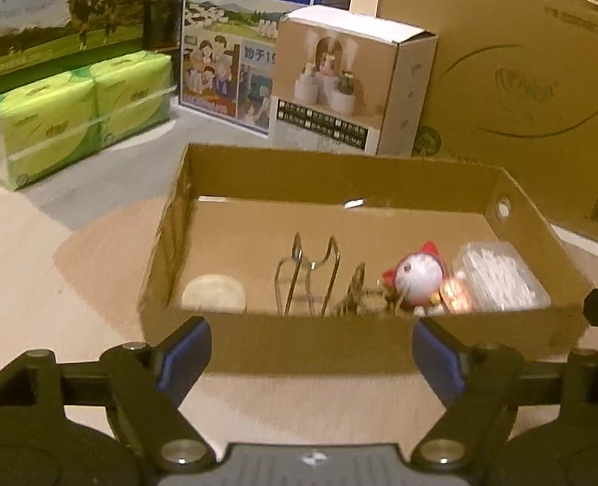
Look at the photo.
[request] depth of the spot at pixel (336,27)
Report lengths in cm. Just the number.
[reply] 38.7
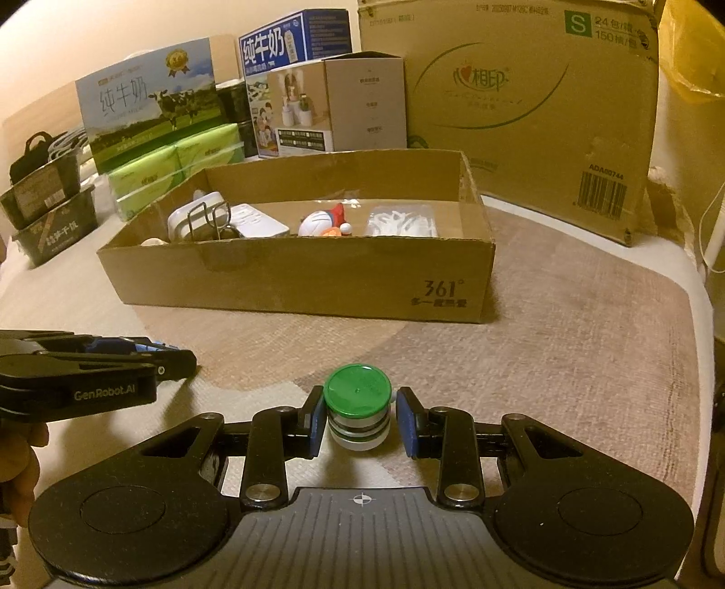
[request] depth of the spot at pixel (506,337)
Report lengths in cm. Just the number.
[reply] 21.9
